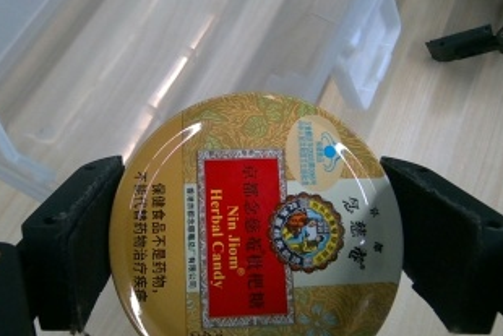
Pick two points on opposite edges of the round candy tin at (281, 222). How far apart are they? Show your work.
Actual size ≈ 6.2 cm
Edges: (112, 222), (399, 222)
Size in the image = 399 - 112 = 287 px
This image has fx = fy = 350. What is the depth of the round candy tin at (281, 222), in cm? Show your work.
Distance = focal length · actual size / size in the image = 350 · 6.2 / 287 = 7.6 cm
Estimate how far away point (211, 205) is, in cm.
7.5
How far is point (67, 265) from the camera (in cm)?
6.5
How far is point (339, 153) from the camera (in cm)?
7.8
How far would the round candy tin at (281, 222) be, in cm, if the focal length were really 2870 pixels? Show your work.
Distance = focal length · actual size / size in the image = 2870 · 6.2 / 287 = 62.0 cm
